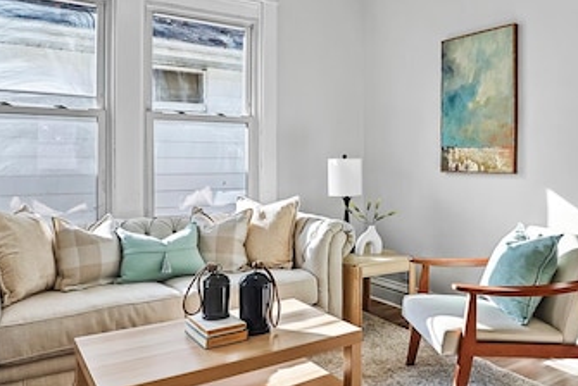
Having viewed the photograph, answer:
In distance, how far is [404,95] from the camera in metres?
4.34

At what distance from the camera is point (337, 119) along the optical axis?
470cm

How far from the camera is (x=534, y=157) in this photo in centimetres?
325

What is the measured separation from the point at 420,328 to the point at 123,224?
1.93 meters

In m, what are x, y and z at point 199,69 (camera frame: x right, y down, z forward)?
(-0.64, -0.92, 4.26)

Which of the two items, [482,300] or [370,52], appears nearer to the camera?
[482,300]

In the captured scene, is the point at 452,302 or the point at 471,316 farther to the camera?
the point at 452,302

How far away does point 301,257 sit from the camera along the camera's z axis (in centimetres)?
366

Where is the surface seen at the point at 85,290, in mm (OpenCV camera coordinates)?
(-1038, 509, 3091)

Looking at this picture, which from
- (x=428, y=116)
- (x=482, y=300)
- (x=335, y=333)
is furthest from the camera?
(x=428, y=116)

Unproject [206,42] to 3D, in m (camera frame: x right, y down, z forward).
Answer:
(-0.60, -1.14, 4.28)

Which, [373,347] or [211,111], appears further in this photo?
[211,111]

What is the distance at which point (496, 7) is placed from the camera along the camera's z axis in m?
3.48

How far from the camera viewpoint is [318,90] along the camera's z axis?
4.61 meters

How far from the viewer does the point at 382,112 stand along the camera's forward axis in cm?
459

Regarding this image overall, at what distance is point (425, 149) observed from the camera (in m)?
4.14

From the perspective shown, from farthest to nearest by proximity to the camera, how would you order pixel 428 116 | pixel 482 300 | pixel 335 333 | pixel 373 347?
pixel 428 116 > pixel 373 347 > pixel 482 300 > pixel 335 333

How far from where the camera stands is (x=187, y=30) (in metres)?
4.20

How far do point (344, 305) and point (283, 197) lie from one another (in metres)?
1.13

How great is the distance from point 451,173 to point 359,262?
0.95 meters

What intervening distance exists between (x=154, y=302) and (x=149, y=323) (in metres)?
0.10

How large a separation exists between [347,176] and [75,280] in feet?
6.18

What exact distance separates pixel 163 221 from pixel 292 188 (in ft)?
3.96
